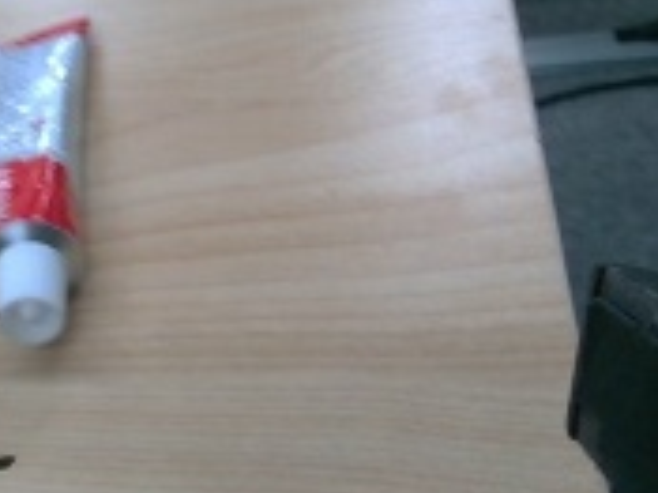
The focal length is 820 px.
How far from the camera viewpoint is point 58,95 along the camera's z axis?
0.20 meters

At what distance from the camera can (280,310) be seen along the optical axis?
16.3 centimetres

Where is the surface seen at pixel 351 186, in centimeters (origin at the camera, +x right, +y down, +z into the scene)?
(0.4, -1.4, 18.8)

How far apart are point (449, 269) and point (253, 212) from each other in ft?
0.15

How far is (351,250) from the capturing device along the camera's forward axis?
174mm

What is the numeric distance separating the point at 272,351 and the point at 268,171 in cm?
5.6

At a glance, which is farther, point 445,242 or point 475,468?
point 445,242

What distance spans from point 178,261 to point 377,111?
6.6 centimetres

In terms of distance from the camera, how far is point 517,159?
0.19m

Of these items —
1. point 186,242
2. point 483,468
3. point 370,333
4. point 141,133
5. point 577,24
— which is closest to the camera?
point 483,468

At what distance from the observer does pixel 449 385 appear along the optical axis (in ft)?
0.48

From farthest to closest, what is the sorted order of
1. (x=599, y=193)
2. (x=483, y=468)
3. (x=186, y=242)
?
(x=599, y=193), (x=186, y=242), (x=483, y=468)

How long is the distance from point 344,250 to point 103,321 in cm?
5.3

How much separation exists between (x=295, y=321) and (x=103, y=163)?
79 millimetres

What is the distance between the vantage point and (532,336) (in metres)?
0.15

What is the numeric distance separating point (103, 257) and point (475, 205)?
8.2 centimetres

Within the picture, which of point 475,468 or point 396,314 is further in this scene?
point 396,314

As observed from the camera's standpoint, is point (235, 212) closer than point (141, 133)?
Yes

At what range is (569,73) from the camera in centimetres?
109.2

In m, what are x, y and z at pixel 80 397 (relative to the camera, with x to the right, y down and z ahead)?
(-0.048, 0.029, 0.153)

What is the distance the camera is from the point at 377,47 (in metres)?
0.23

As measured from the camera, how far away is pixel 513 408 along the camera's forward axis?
14.2 cm

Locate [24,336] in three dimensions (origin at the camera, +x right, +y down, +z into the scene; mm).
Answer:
(-59, 17, 152)
